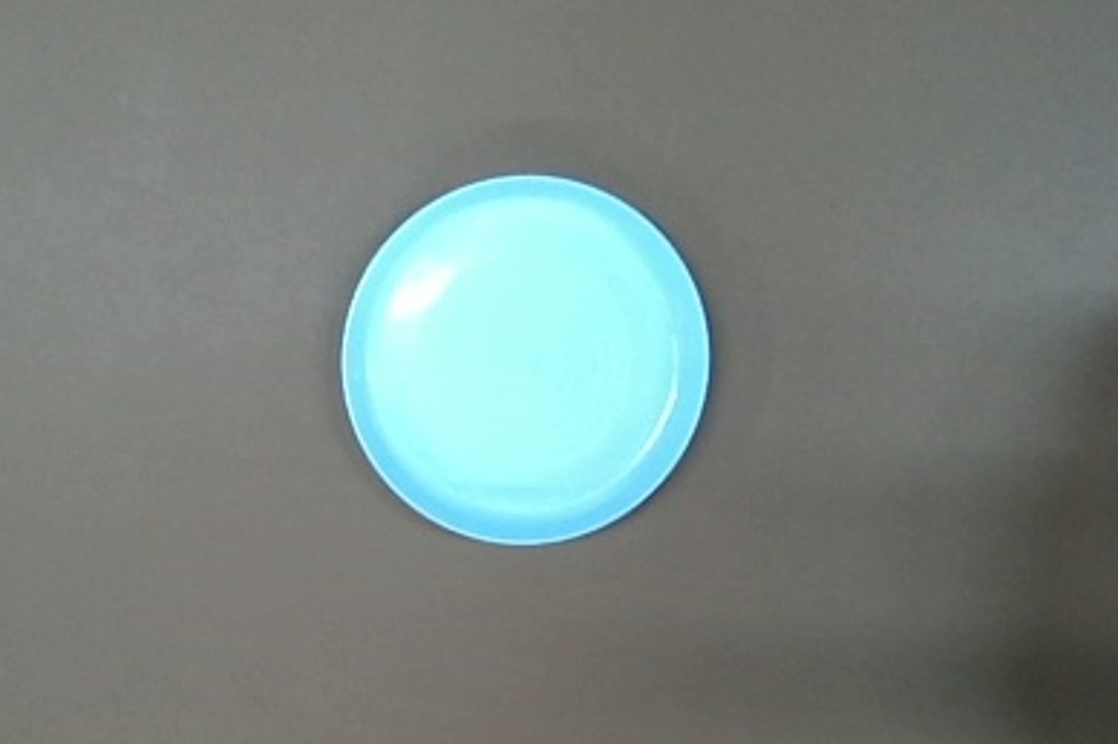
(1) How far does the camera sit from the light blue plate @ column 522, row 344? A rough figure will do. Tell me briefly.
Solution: About 0.58 metres.
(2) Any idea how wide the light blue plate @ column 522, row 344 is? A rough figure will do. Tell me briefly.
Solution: Around 0.18 metres across.
